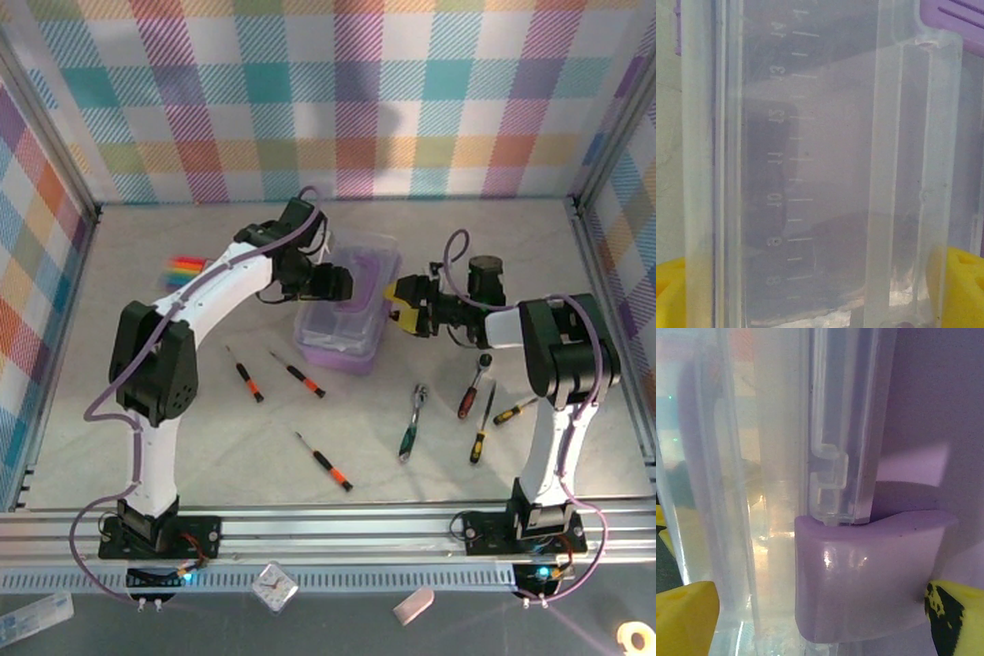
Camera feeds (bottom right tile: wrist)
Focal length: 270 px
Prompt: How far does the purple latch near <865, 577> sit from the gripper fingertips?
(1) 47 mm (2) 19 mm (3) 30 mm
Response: (2) 19 mm

